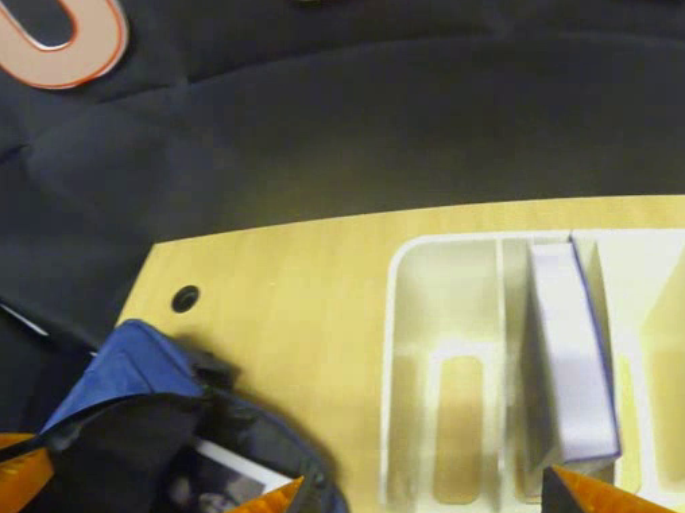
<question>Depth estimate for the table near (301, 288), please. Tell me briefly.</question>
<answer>From the viewpoint of this photo, the table near (301, 288) is 0.583 m away.</answer>
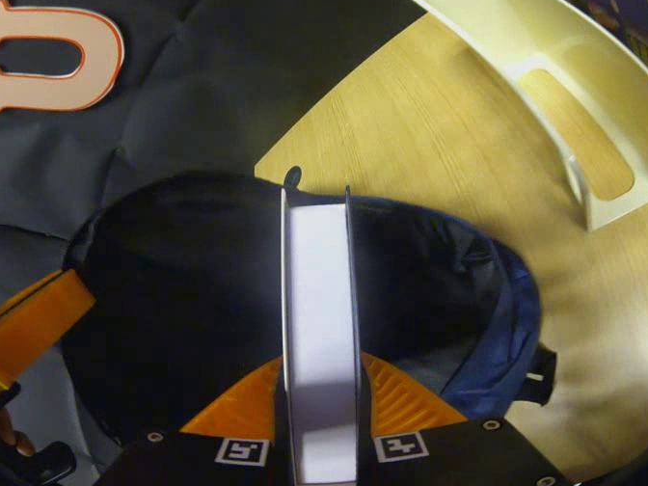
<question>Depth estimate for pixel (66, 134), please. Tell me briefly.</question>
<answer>From the viewpoint of this photo, pixel (66, 134) is 0.411 m away.</answer>
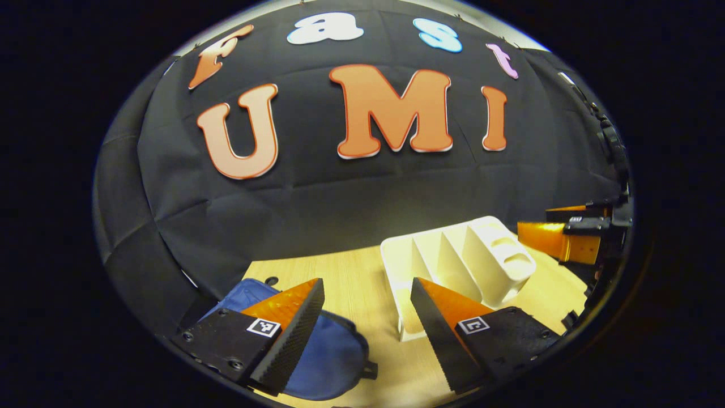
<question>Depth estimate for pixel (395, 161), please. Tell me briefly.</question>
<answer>From the viewpoint of this photo, pixel (395, 161) is 0.517 m away.</answer>
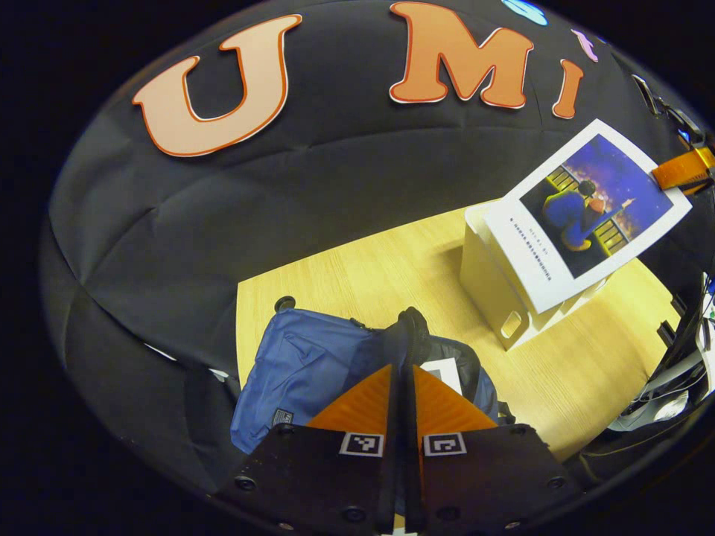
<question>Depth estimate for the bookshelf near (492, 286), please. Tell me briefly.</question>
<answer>From the viewpoint of this photo, the bookshelf near (492, 286) is 0.366 m away.</answer>
